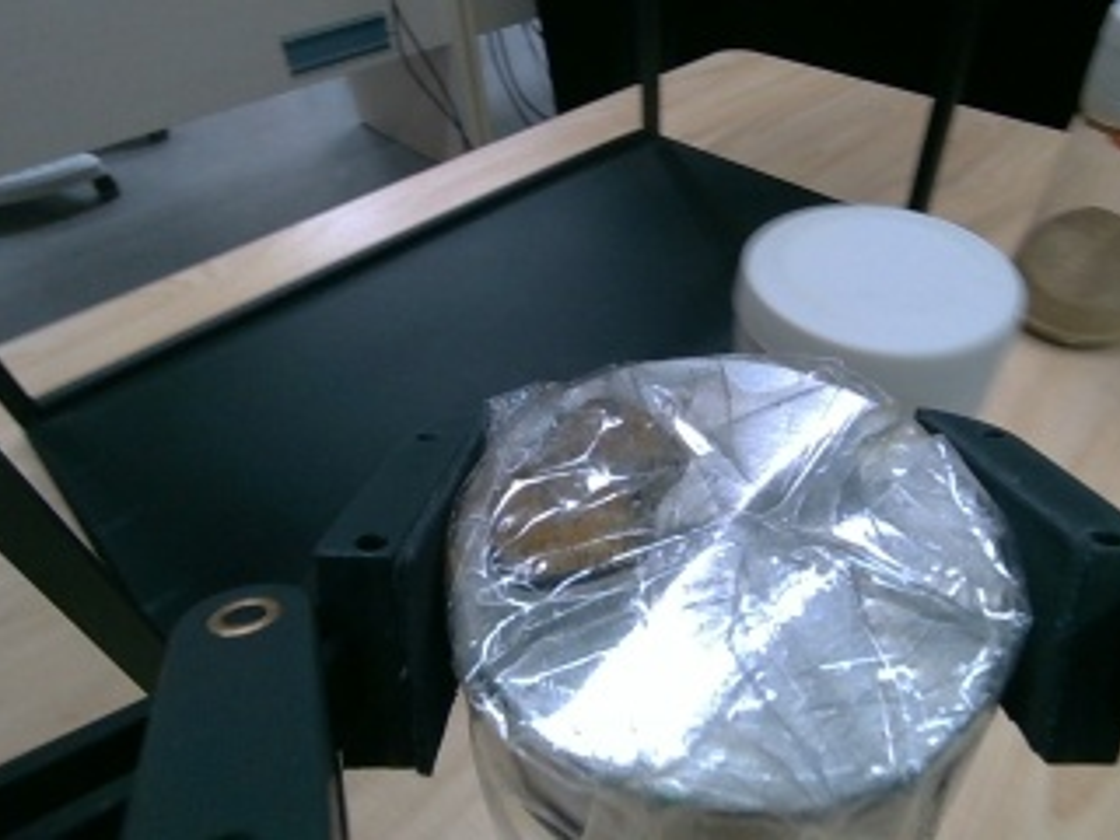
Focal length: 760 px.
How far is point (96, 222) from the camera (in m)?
1.828
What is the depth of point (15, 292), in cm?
160.6
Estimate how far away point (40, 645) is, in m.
0.252
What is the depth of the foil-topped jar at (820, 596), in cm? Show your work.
Actual span ~ 5.5 cm
Opposite edges: (453, 596), (1023, 596)
Span in pixels = 1023 - 453 = 570 px
Depth = focal length * actual span / span in pixels = 760 * 5.5 / 570 = 7.3 cm
